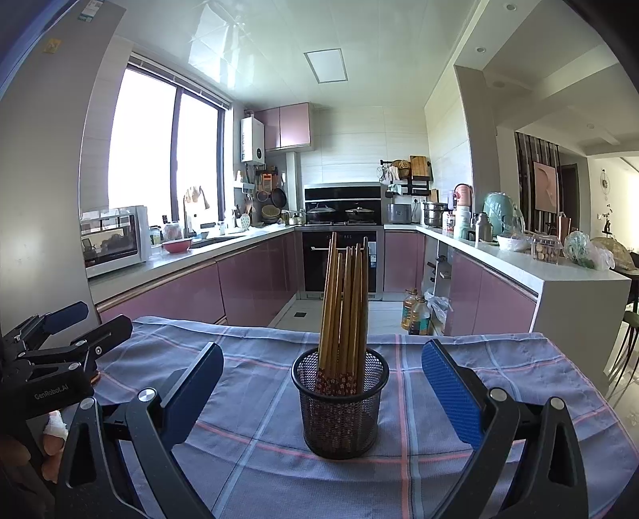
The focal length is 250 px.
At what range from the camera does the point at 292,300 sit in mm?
2578

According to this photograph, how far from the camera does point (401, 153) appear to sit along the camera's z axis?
8.439ft

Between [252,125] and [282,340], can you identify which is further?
[252,125]

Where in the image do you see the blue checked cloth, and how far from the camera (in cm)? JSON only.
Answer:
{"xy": [248, 458], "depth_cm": 19.7}

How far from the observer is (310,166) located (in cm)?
281.2

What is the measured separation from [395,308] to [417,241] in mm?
687

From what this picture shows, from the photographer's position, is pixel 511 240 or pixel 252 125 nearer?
pixel 511 240

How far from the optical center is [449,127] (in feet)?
5.528

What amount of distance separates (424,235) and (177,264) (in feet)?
6.252

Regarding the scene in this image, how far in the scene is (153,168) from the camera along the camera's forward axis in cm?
134.0

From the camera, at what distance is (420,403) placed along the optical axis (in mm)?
264

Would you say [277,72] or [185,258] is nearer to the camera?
[185,258]

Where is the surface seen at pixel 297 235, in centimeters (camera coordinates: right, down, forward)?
(-24.0, -42.2, 249.5)

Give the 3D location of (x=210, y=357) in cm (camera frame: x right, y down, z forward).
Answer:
(-4.8, 3.6, 9.5)

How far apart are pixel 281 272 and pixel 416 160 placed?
2.026 metres

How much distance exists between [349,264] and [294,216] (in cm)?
262.8

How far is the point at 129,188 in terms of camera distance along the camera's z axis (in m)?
1.147

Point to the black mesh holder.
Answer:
(340, 403)

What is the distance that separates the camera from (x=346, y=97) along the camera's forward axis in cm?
224.0
